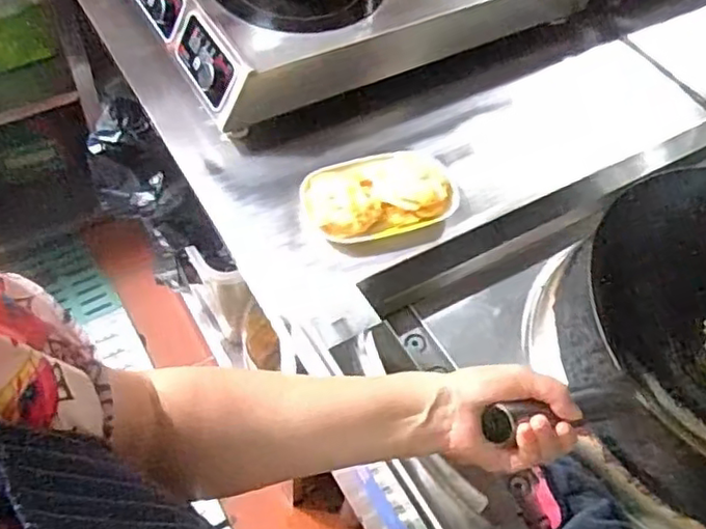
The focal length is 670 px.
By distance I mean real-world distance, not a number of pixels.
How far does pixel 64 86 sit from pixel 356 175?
91.5cm

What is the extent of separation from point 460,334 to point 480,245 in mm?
114

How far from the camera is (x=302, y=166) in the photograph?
1013mm

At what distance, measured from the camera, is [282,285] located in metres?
0.898

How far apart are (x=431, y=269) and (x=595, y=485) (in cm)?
28.7

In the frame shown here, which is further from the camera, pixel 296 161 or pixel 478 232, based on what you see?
pixel 296 161

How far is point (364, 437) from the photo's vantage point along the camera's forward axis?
459 millimetres

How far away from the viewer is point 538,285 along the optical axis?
816 mm

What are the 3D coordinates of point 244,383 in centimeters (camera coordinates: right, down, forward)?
(-7.3, 8.0, 45.1)

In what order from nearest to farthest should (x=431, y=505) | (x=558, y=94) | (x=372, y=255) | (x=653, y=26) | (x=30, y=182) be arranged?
(x=431, y=505)
(x=372, y=255)
(x=558, y=94)
(x=653, y=26)
(x=30, y=182)

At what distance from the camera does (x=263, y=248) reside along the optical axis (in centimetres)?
92.3

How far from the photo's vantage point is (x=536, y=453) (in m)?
0.471

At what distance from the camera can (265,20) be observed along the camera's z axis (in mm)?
1036

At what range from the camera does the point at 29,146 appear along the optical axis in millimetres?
1696

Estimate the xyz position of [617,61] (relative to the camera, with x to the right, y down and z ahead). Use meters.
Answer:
(0.490, -0.376, 1.246)

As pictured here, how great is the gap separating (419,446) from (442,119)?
2.416ft

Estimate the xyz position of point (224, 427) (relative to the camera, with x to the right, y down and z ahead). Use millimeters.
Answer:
(-83, 105, 433)

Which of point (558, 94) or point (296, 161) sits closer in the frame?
point (296, 161)

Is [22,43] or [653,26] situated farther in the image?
[22,43]

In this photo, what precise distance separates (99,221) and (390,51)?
1041 mm

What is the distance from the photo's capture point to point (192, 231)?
127.1 centimetres

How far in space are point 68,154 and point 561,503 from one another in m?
1.505

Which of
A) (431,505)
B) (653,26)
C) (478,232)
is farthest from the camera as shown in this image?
(653,26)
